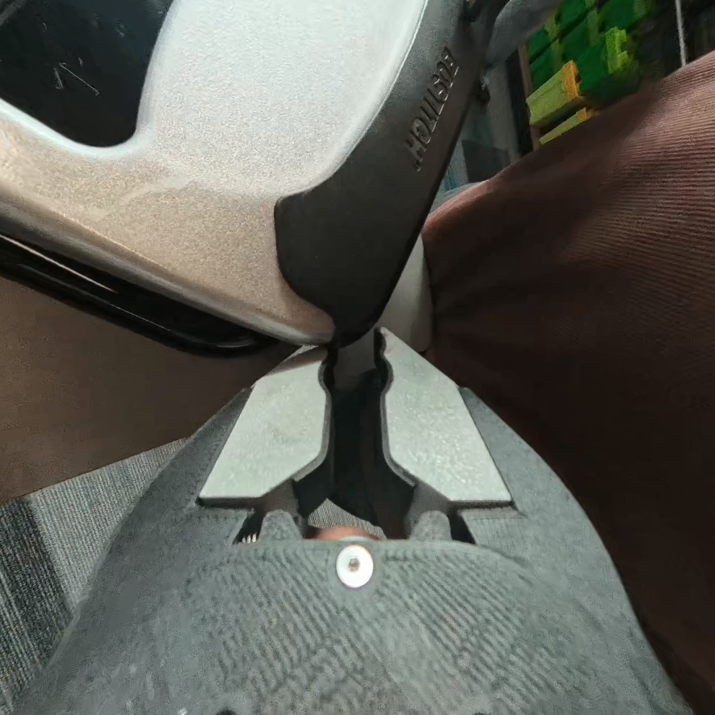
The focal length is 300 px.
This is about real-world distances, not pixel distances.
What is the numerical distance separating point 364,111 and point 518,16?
6.793ft

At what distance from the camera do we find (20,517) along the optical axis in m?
0.653

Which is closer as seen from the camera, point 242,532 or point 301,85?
point 242,532

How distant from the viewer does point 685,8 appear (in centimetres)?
126.5

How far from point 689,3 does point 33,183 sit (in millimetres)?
2365

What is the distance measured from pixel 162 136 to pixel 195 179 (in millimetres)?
12

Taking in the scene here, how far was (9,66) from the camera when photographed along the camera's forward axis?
100mm

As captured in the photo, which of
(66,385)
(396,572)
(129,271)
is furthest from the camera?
(66,385)

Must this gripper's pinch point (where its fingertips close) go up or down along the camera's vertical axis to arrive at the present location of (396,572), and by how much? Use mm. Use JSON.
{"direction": "down", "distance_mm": 50}

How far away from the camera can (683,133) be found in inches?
5.27

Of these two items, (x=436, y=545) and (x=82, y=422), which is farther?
(x=82, y=422)

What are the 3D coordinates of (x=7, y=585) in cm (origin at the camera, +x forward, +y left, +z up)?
(64.0, 74.6, -48.6)

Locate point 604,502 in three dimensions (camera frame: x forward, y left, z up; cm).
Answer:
(13.0, -10.7, -6.3)

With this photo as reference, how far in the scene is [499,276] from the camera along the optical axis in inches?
7.07

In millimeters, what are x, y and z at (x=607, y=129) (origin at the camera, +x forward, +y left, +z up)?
(168, -140, 127)

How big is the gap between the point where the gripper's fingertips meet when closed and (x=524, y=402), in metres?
0.098

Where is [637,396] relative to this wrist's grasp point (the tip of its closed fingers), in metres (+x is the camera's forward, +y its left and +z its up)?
(-0.035, -0.110, -0.030)

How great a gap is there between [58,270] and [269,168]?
0.294 feet

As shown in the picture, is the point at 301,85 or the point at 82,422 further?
the point at 82,422

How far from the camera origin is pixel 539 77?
5.718 feet

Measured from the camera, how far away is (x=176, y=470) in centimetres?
6.9

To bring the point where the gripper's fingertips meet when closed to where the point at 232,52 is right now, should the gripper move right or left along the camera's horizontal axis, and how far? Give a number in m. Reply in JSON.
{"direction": "left", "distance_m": 0.037}

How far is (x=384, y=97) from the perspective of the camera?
0.113 meters

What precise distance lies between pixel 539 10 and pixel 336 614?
2220 millimetres

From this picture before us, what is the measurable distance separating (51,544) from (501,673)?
1026 millimetres

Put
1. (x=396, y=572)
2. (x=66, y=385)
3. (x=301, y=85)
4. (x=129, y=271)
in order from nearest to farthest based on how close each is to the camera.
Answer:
(x=396, y=572)
(x=129, y=271)
(x=301, y=85)
(x=66, y=385)

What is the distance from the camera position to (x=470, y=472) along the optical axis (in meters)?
0.069
